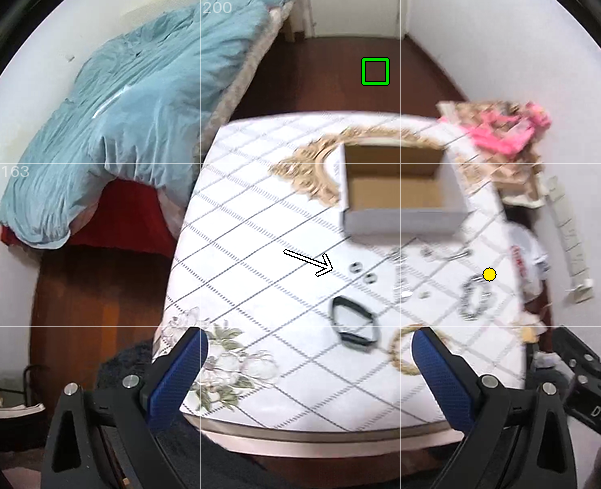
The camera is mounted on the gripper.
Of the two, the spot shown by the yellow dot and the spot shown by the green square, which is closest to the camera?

spot shown by the yellow dot

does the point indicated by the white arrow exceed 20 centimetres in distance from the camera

yes

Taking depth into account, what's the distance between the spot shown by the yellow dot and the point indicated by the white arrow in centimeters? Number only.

25.6

